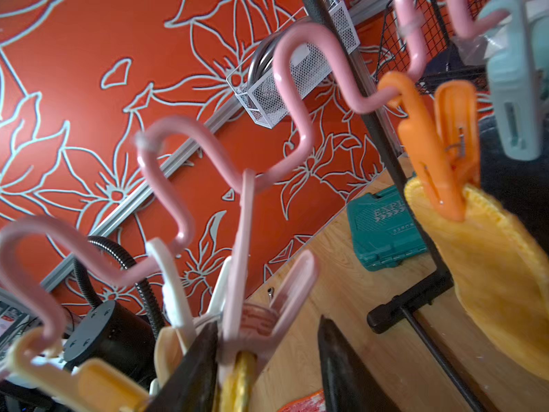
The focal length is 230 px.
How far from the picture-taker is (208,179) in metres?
0.628

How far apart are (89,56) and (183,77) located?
7.42 inches

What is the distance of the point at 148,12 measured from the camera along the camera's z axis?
18.75 inches

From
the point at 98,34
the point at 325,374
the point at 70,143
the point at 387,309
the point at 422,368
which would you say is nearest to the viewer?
the point at 325,374

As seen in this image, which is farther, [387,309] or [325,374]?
[387,309]

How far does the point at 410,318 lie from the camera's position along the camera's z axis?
400 millimetres

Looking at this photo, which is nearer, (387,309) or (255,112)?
(387,309)

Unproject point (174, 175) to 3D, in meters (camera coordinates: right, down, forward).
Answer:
(-0.264, -0.075, 0.599)

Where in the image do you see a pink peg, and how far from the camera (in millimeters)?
(293,285), 107 millimeters

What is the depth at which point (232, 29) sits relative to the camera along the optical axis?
0.530m

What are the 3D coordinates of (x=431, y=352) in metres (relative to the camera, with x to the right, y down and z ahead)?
(0.235, 0.204, 0.357)

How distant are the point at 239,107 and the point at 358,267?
46.0 cm

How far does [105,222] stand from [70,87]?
29.2 centimetres

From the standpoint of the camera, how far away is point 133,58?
0.493m

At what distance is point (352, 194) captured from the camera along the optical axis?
0.782 meters

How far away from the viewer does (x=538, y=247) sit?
11.9cm

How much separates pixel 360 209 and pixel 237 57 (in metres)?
0.463

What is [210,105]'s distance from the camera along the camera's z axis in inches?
22.36
